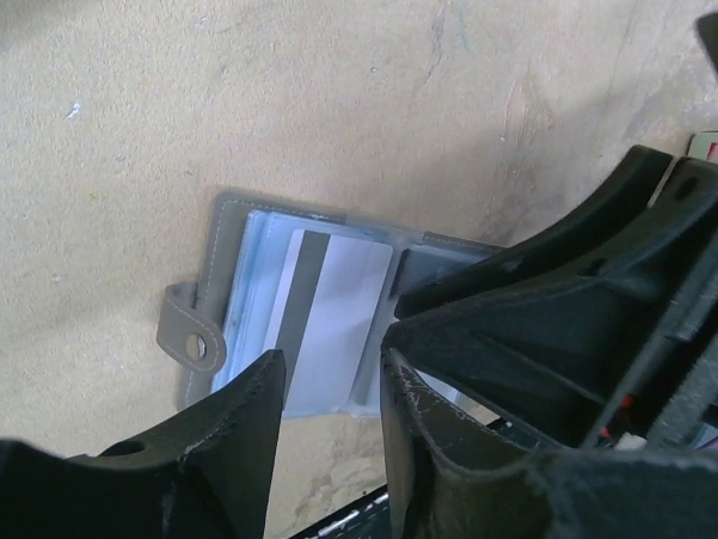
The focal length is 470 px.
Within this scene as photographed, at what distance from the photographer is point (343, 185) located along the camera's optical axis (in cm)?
21.1

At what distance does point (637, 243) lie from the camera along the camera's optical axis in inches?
5.40

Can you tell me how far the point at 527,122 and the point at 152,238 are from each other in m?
0.19

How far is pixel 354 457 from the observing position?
262mm

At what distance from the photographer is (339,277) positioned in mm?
206

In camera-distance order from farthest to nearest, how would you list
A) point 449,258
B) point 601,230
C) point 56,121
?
point 449,258, point 601,230, point 56,121

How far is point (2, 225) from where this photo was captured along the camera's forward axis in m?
0.16

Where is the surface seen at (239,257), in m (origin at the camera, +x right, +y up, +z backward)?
(-0.048, 0.005, -0.185)

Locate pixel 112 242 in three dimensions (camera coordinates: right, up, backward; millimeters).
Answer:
(-95, 11, -177)

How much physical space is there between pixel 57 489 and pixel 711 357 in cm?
16.5

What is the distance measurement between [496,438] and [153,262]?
0.15 m

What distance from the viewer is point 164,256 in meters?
0.19

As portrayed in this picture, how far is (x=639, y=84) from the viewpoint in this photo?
27.0 centimetres

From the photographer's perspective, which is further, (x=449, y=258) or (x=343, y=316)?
(x=449, y=258)

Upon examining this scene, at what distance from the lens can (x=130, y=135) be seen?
0.558ft

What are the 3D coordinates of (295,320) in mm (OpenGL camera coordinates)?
(-28, -22, -202)

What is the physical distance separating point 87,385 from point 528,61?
0.25 m

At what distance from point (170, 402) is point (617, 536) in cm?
20.8

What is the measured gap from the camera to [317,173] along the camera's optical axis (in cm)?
20.4

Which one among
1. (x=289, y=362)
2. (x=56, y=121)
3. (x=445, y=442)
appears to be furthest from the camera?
(x=289, y=362)

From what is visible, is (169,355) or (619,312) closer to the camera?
(619,312)

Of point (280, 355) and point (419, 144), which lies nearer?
point (280, 355)
